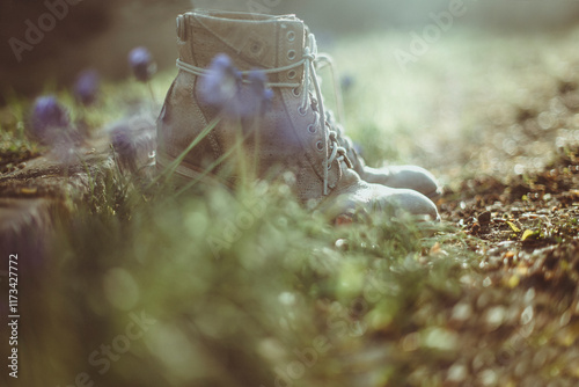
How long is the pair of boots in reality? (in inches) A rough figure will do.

11

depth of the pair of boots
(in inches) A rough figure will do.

26

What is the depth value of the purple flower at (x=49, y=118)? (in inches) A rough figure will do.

25

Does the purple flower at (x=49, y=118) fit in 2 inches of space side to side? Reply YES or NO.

YES

